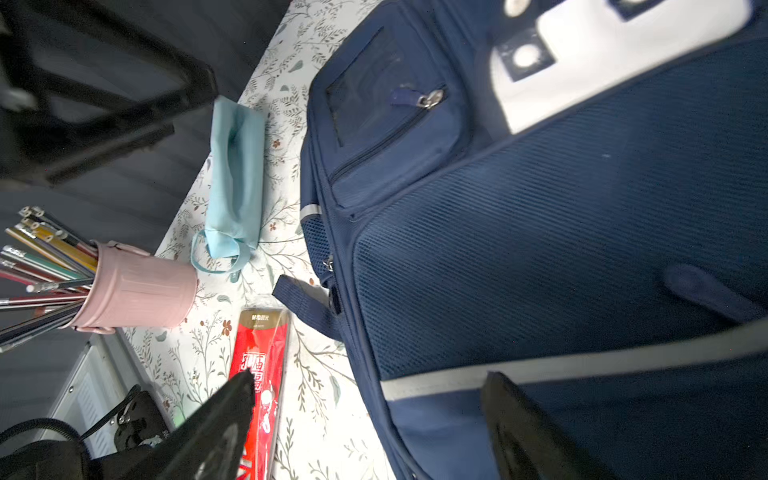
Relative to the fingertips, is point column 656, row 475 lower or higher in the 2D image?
lower
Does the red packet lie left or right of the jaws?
left
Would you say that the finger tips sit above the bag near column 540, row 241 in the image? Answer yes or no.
no
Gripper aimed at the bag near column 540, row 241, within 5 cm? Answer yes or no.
no
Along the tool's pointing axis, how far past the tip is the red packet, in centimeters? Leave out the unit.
16.9
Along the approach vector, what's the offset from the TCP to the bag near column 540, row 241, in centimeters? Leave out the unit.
6.2
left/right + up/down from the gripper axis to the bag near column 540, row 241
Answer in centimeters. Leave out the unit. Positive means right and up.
9.0, 2.1
